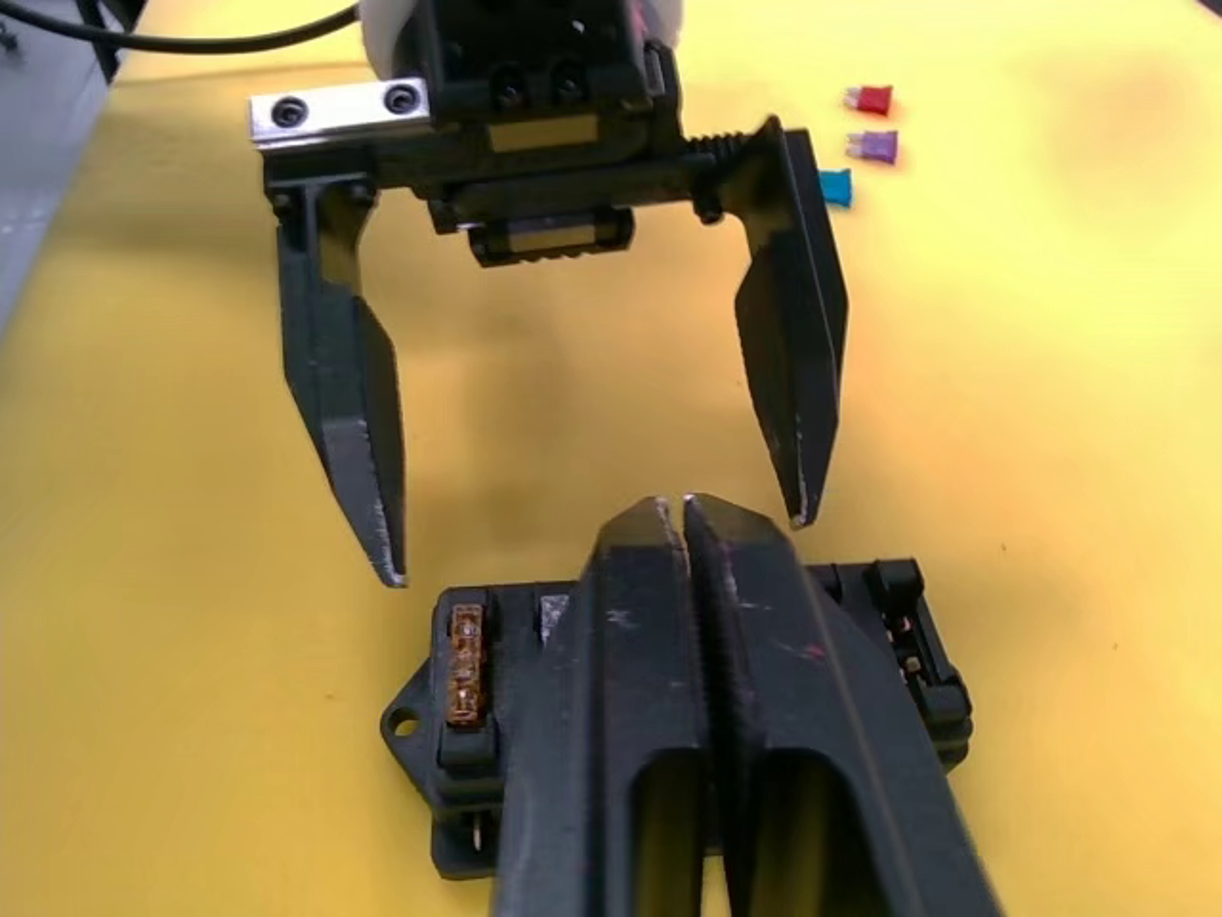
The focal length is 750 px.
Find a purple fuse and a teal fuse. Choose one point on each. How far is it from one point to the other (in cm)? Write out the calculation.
Purple fuse: at (871, 144), depth ~ 29.4 cm
Teal fuse: at (837, 182), depth ~ 27.2 cm
Gap in the image plane ~ 3.1 cm
Depth gap = 29.4 - 27.2 = 2.2 cm
Distance = sqrt(gap in the image plane**2 + depth gap**2) = sqrt(3.1**2 + 2.2**2) = 3.8 cm
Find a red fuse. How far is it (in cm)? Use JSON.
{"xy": [871, 100], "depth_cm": 31.4}
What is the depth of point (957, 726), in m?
0.132
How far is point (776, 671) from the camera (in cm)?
6.2
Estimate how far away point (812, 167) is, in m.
0.148
